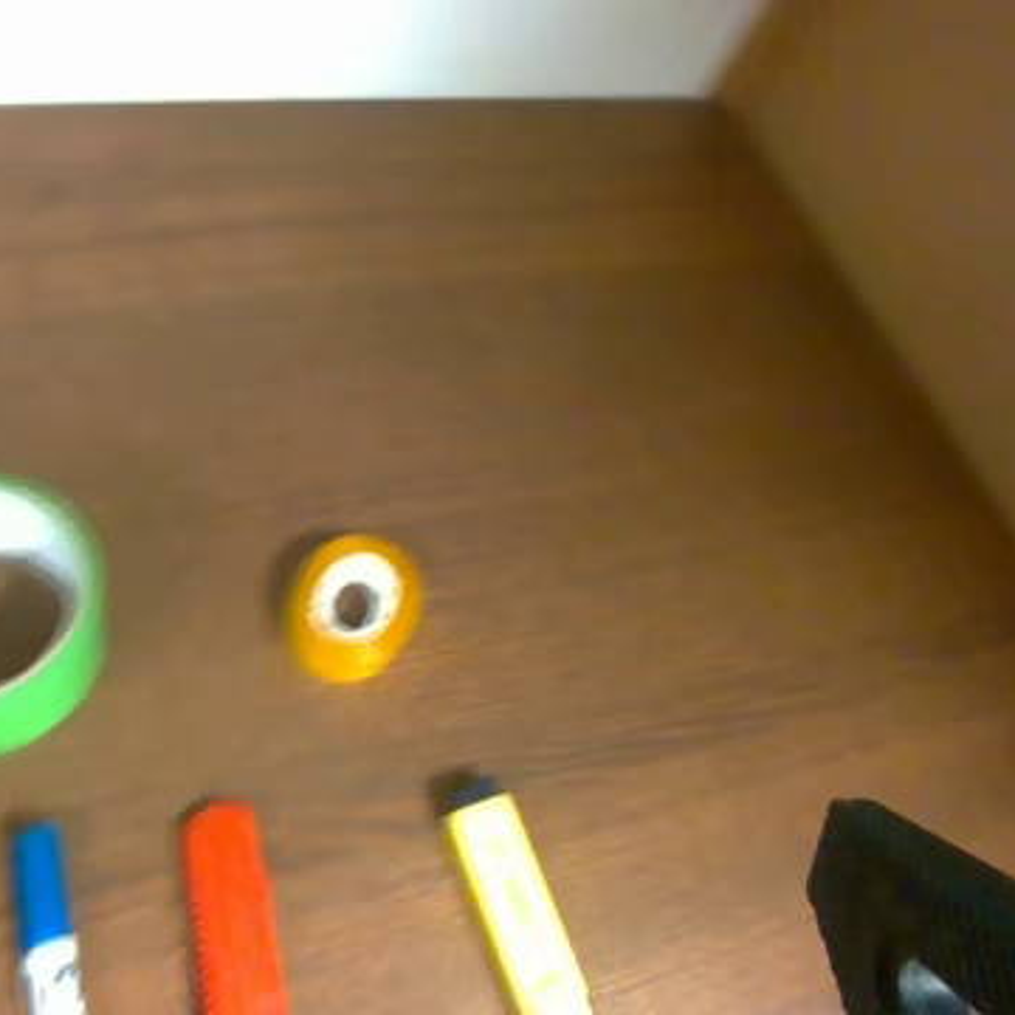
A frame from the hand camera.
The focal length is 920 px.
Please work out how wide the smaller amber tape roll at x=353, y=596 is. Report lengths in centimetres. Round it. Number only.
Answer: 6
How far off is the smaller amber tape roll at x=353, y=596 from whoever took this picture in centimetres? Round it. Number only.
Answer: 39
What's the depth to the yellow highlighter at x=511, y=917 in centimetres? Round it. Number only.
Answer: 33
